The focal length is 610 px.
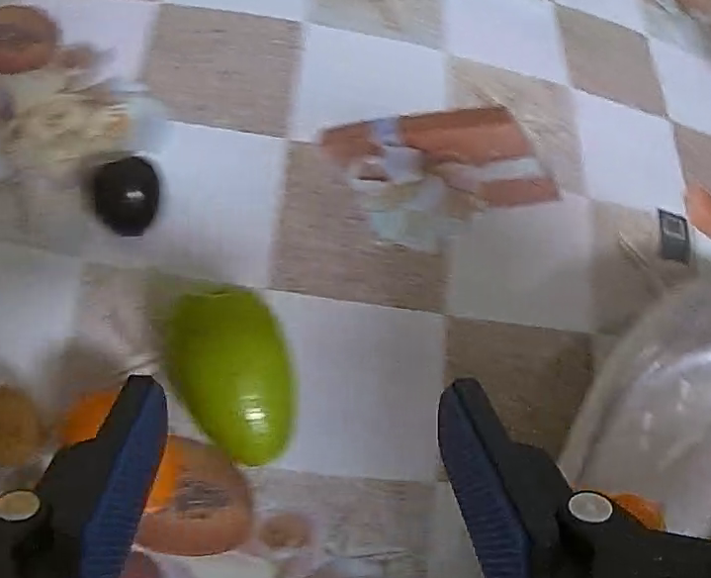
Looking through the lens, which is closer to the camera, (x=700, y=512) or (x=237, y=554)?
(x=237, y=554)

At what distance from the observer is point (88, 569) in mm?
69

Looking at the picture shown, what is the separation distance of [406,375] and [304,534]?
66 mm

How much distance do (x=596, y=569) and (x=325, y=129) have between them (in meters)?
0.200

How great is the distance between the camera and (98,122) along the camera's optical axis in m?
0.215

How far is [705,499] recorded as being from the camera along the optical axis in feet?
0.739

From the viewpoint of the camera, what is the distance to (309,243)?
0.221 meters

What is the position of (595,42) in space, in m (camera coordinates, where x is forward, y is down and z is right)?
(0.292, -0.129, 0.134)

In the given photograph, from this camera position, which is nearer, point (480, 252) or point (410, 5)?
point (480, 252)

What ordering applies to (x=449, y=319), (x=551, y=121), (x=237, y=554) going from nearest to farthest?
1. (x=237, y=554)
2. (x=449, y=319)
3. (x=551, y=121)

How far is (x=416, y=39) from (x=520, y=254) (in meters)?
0.109

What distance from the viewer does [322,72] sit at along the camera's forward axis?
0.800 ft

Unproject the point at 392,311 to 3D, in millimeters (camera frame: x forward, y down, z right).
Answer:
(220, 8, 13)

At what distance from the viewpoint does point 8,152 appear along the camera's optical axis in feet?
0.668

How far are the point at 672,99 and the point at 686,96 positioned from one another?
0.014 m

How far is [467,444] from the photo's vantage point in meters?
0.101

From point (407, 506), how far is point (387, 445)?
23 millimetres

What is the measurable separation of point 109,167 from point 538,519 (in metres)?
0.172

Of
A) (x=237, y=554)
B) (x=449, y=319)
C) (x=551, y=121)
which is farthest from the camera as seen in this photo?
(x=551, y=121)

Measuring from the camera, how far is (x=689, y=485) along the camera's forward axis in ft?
0.740

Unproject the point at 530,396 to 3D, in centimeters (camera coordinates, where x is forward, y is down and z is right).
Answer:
(22.3, 4.1, 6.7)

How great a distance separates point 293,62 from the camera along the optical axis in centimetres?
24.2

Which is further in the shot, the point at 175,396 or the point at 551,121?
the point at 551,121
